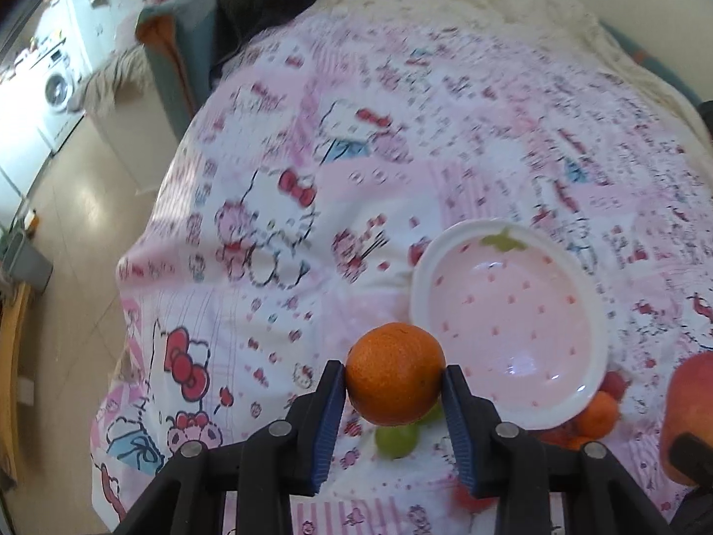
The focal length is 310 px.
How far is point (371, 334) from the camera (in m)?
0.122
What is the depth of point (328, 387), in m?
0.101
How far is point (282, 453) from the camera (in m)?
0.070
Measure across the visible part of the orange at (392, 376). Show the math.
True span ≈ 4.2 cm
Endpoints: (382, 425), (404, 323)
Apparent span = sqrt((404 - 382)^2 + (425 - 323)^2) = 104 px
